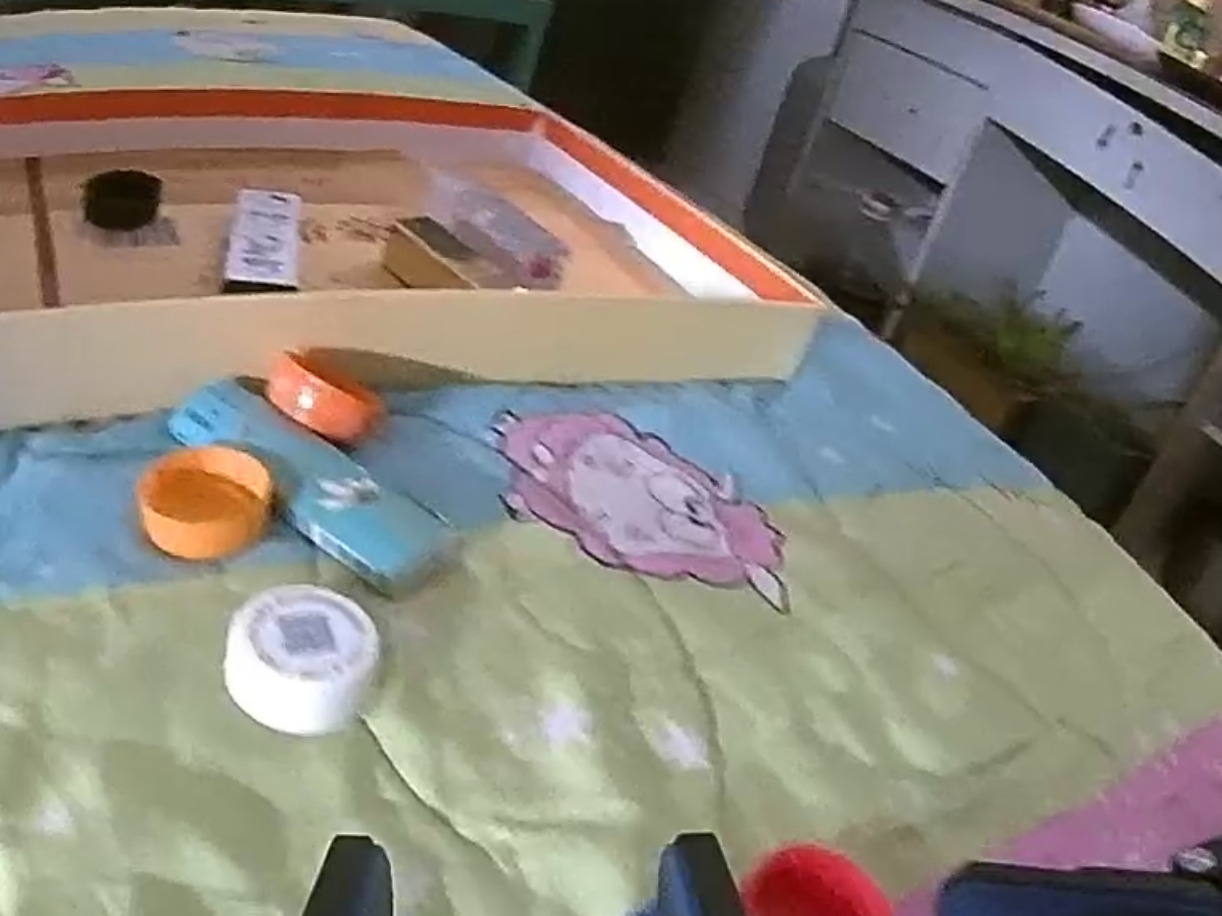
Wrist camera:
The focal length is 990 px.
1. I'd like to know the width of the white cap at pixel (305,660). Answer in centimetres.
3 centimeters
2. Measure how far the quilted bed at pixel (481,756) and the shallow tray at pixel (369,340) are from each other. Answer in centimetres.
13 centimeters
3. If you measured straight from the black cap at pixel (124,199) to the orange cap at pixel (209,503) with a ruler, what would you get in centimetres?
17 centimeters
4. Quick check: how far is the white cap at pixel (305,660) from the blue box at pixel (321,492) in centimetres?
6 centimeters
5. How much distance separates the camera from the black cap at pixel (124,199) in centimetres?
31 centimeters
